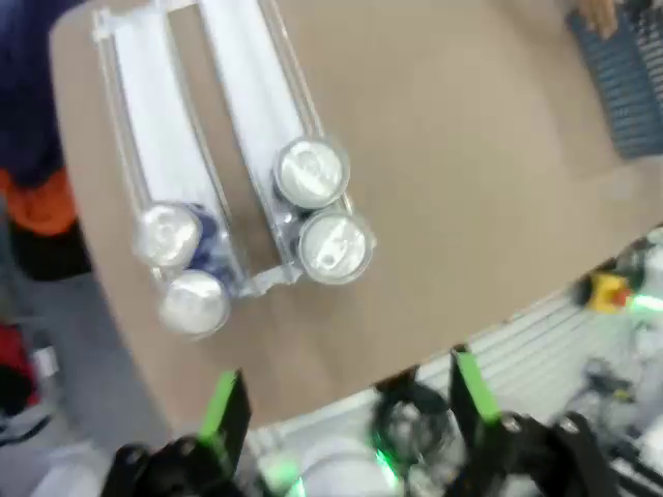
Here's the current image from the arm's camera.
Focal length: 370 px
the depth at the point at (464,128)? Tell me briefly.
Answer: The point at (464,128) sits 440 millimeters from the camera.
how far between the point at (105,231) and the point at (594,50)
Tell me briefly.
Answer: The distance of the point at (105,231) from the point at (594,50) is about 764 millimeters.
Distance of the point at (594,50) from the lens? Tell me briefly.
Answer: In camera coordinates, the point at (594,50) has a depth of 445 millimeters.
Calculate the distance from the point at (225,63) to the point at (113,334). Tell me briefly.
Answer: distance from the point at (225,63) to the point at (113,334) is roughly 1197 millimeters
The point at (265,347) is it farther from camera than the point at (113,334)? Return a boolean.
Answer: False
